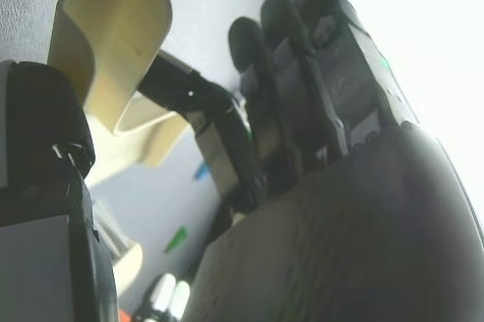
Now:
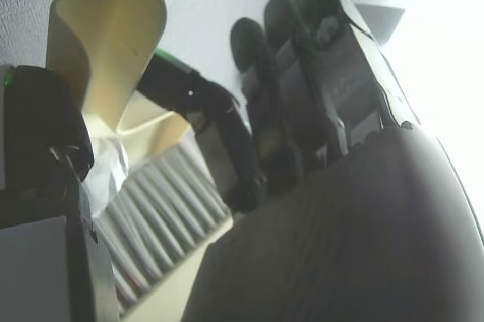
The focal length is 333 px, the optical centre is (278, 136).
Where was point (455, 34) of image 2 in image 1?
[414, 70]
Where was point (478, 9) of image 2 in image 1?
[433, 50]
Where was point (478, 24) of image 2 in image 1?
[434, 63]
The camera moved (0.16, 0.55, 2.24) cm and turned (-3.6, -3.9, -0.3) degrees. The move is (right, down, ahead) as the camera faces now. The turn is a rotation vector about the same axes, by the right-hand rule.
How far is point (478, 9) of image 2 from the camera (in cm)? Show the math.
In image 1: (433, 50)
Lens distortion: small
Without the rotation = (433, 50) rotated by (3.6, 3.9, 0.3) degrees = (465, 25)
Shift in y = 25 - 9 = 16 px
Pixels from centre = 25 - 136 = -111 px
Depth = (focal length * move down - pixels from centre * move ahead) / shift = (333 * 0.55 - (-111) * 2.24) / 16 = (183.15 - (-248.64)) / 16 = 431.79 / 16 = 27.0 cm
